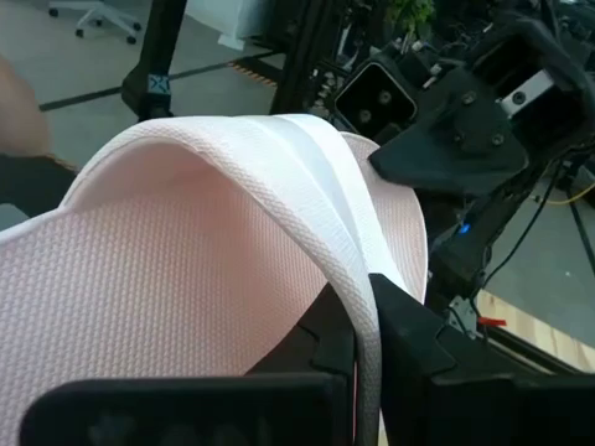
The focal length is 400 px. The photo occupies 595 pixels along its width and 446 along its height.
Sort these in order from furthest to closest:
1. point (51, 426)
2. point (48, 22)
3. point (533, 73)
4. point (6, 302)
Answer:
1. point (48, 22)
2. point (533, 73)
3. point (6, 302)
4. point (51, 426)

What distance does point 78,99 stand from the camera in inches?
106.33

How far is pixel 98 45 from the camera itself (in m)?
3.453

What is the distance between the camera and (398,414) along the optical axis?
2.99 inches

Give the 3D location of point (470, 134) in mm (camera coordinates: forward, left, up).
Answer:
(180, -80, 41)

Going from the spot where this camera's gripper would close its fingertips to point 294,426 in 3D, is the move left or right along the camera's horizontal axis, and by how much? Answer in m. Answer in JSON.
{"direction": "left", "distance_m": 0.020}

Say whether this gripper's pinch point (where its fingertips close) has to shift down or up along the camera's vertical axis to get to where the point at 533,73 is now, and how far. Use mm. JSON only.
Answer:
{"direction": "up", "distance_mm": 90}

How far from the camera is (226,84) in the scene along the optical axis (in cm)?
378.3

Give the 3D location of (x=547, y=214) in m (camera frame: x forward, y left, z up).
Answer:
(3.583, -2.336, 0.075)

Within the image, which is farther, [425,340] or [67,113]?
[67,113]

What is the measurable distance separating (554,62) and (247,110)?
11.318ft

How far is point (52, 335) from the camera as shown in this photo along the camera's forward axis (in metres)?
0.127

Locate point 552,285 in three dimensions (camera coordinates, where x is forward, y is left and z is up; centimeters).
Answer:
(261.8, -174.3, -42.9)

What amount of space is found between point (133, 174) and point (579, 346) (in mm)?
924

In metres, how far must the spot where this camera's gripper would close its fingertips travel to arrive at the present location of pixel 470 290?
0.588

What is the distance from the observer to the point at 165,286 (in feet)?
0.458

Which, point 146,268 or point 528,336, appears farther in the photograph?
point 528,336

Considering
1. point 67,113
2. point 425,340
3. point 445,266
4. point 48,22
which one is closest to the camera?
point 425,340

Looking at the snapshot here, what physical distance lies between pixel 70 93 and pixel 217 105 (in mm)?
1064

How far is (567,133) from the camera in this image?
179 millimetres

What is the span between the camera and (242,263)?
5.78 inches

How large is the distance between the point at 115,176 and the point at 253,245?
0.051 meters

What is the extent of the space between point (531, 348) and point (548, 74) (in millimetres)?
670

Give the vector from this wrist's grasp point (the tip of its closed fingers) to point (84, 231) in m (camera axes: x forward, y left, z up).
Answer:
(0.020, 0.084, 0.015)

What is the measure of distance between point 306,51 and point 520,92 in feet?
1.652

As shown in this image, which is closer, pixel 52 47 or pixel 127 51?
pixel 52 47

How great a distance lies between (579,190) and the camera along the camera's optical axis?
4.153 meters
